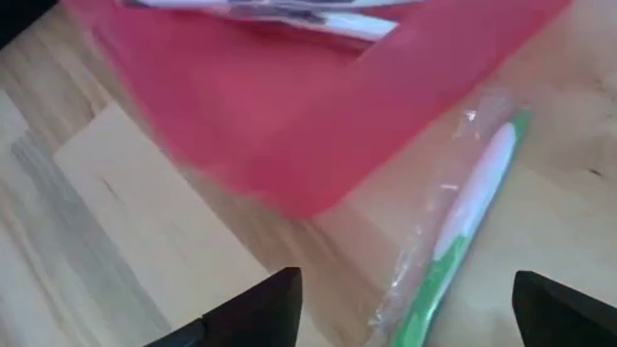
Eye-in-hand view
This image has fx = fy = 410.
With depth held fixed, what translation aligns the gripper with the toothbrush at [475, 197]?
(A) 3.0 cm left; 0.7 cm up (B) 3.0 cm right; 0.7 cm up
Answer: B
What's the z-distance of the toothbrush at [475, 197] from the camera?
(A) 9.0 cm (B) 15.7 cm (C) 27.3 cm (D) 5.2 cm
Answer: B
